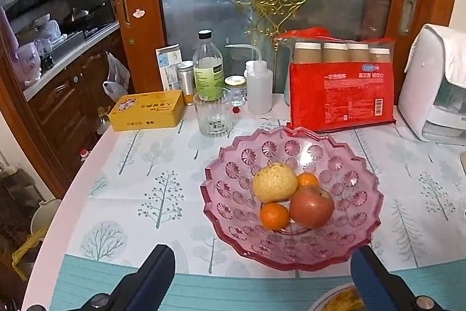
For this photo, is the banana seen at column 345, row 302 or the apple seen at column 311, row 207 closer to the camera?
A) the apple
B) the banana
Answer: B
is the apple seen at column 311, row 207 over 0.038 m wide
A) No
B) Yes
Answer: B
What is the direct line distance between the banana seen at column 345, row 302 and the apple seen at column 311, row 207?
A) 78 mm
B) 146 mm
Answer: B
